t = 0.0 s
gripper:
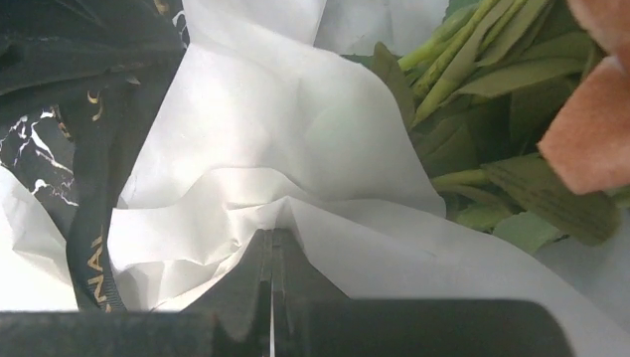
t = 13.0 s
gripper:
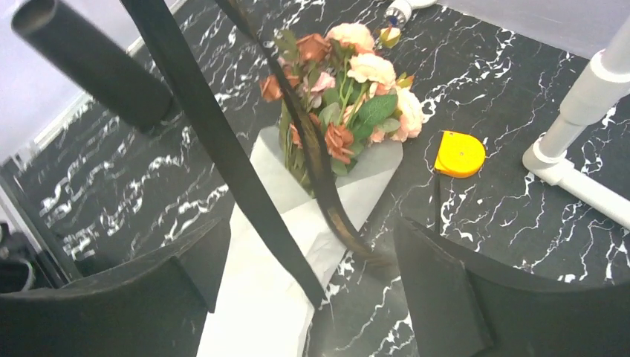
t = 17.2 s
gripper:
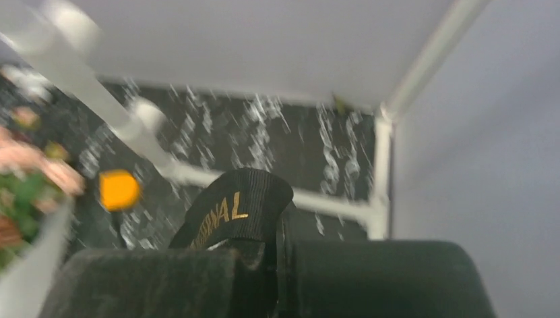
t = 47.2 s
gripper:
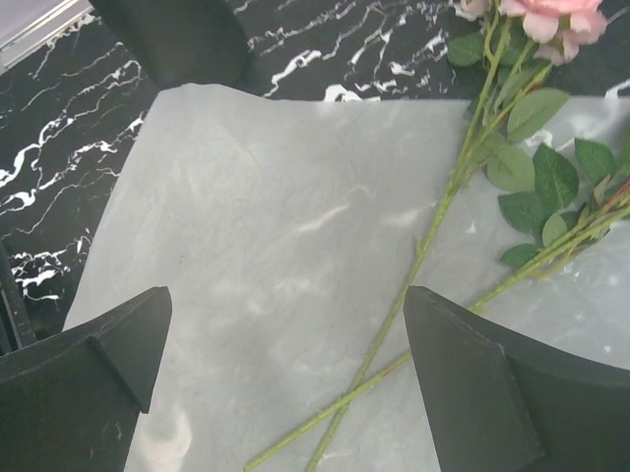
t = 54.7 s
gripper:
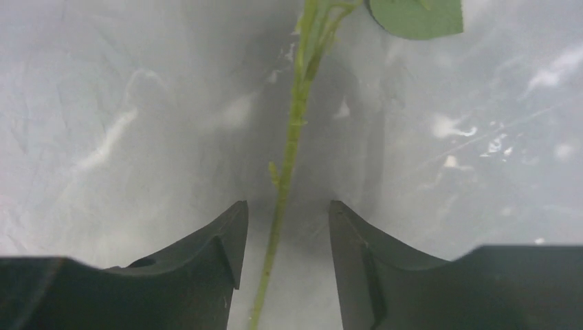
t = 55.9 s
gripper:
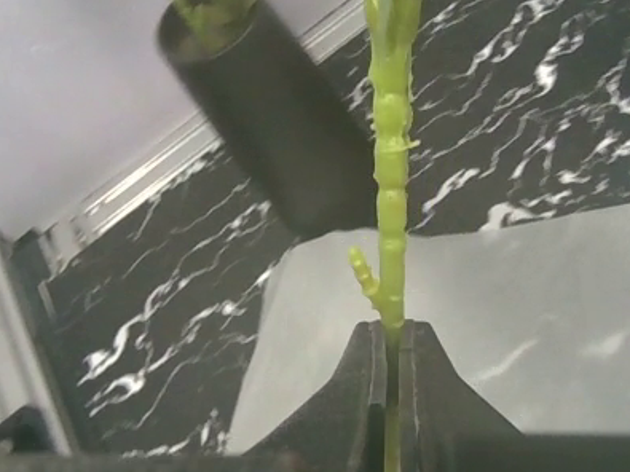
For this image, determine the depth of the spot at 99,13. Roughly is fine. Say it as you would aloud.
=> Twenty-six inches
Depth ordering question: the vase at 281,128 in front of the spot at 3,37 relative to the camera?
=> Yes
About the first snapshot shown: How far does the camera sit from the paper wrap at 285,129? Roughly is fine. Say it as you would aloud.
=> Five inches
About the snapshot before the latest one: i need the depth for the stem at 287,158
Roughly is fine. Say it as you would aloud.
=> Six inches
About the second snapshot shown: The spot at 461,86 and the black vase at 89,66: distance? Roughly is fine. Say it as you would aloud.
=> Twenty-one inches
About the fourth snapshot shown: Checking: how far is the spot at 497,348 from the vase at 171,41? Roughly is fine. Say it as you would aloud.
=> Thirteen inches
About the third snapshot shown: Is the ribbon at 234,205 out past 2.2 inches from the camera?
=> Yes
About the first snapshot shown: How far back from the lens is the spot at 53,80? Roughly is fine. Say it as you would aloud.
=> Five inches
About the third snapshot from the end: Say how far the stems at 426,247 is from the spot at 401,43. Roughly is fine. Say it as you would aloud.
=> Seven inches
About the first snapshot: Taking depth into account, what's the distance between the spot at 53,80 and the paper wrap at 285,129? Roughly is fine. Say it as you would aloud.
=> Three inches
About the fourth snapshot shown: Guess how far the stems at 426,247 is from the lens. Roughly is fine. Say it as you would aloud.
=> Thirteen inches
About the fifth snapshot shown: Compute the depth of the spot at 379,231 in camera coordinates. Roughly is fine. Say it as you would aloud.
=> Four inches
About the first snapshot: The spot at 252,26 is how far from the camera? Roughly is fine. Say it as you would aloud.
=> Five inches
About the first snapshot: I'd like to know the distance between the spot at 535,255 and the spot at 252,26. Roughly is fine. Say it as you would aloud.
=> Four inches
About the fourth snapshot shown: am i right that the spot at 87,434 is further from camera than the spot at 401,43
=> No
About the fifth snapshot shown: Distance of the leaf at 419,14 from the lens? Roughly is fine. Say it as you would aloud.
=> Five inches
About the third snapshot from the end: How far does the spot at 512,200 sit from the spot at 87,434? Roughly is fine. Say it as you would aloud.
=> Thirteen inches
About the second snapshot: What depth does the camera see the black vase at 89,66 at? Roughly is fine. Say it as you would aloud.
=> Eighteen inches
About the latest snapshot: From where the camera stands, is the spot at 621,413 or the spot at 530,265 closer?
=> The spot at 621,413
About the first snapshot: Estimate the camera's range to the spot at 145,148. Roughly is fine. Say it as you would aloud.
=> Five inches
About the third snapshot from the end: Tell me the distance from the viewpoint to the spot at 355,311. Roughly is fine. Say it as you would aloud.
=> Thirteen inches
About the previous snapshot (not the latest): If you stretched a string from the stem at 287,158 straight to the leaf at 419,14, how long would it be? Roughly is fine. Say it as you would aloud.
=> Three inches
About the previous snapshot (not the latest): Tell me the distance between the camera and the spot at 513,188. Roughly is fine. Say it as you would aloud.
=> Six inches
